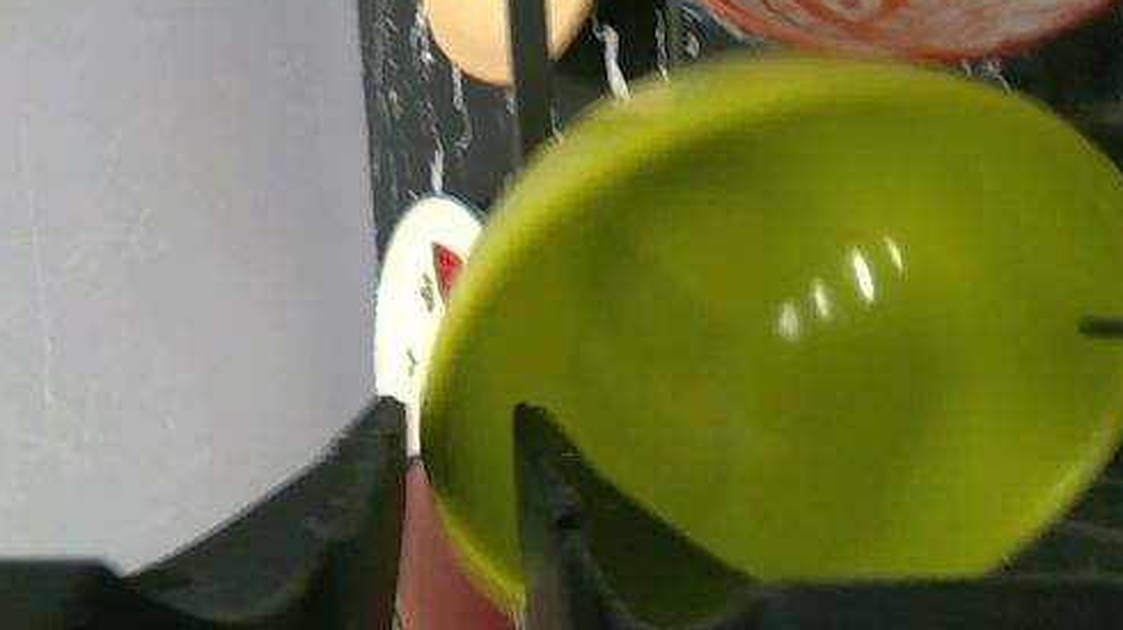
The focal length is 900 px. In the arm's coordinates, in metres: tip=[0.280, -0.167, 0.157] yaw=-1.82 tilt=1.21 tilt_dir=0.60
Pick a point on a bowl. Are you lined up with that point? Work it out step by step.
Bowl: at (814, 324)
Going straight down, the gripper lands at: (590, 404)
Error right in the picture: about 0.023 m
Error up in the picture: about 0.017 m
Picture right, in the arm's axes = (cos(yaw), sin(yaw)) = (cos(-1.82), sin(-1.82)) = (-0.247, -0.969)
Picture up, in the arm's axes = (-sin(yaw), cos(yaw)) = (0.969, -0.247)
Move = error right * picture right + error up * picture up = 0.023 * (-0.247, -0.969) + 0.017 * (0.969, -0.247) = (0.011, -0.026) m
Goal = tip + move = (0.280, -0.167) + (0.011, -0.026) = (0.291, -0.193) m
Length of the move = sqrt(0.011^2 + (-0.026)^2) = 0.028 m
Lined up (within 0.02 m)? 0.028 >= 0.02, so no
